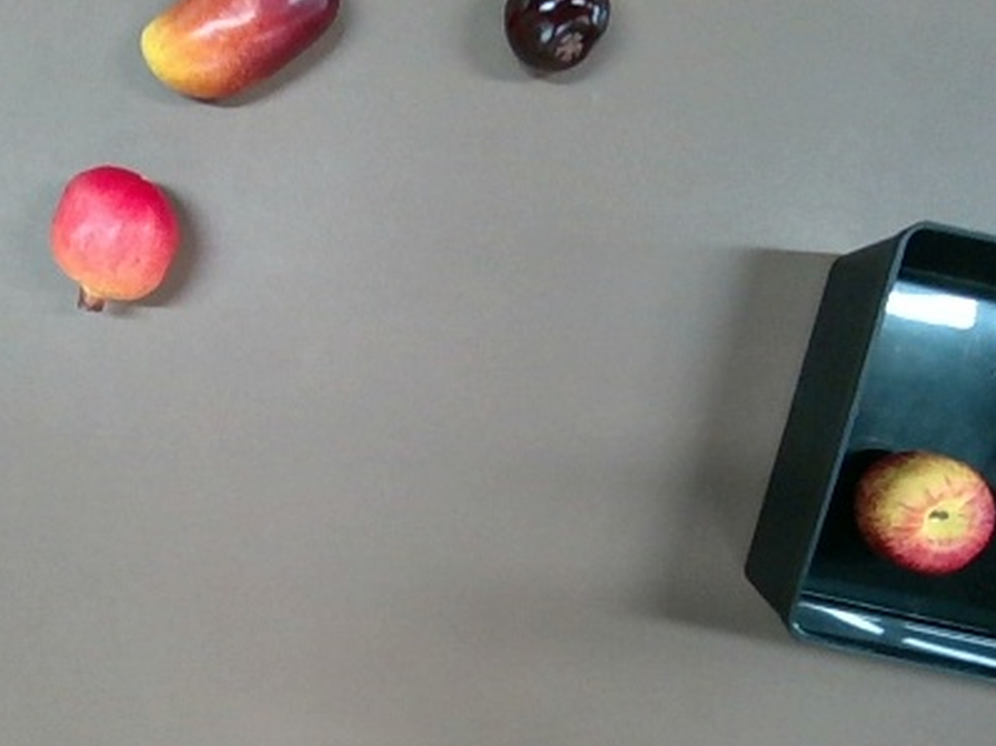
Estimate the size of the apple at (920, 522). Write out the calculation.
Real size ~ 7.2 cm
Opposite edges: (905, 568), (943, 454)
Apparent size = sqrt((943 - 905)**2 + (568 - 454)**2) = 120 px
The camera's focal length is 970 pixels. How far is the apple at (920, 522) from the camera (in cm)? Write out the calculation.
Distance = focal length * real size / apparent size = 970 * 7.2 / 120 = 58.2 cm
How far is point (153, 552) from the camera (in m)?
0.672
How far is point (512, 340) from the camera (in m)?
0.635
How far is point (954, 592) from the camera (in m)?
0.652
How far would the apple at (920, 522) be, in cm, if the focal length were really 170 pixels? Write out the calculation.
Distance = focal length * real size / apparent size = 170 * 7.2 / 120 = 10.2 cm
